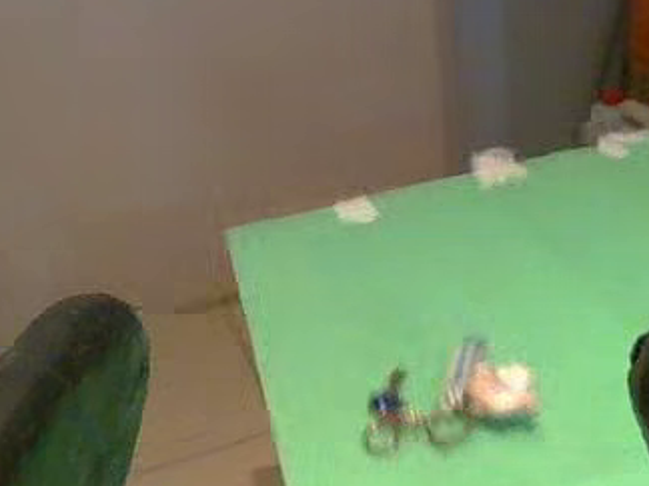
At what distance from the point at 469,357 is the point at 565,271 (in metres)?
0.133

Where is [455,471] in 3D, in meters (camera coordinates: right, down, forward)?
(0.071, 0.123, 0.433)

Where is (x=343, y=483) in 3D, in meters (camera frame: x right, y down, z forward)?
(0.010, 0.131, 0.438)

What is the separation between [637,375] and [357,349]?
0.436m

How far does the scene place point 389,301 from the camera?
57.8 cm

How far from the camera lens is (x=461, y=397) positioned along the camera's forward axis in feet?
1.523

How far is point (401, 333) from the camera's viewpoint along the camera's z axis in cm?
54.2

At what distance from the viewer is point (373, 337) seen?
545 millimetres

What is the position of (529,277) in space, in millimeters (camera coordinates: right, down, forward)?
(146, 25, 577)

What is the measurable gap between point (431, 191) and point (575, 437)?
0.317 meters

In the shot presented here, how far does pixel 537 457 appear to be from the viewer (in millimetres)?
433

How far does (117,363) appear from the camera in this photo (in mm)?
91

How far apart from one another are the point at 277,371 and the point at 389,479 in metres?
0.122

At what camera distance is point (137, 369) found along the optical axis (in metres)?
0.100

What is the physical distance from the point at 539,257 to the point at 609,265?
0.164ft

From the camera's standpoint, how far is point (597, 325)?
520 mm

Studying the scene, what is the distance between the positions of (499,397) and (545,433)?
32mm

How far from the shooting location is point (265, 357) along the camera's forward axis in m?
0.543
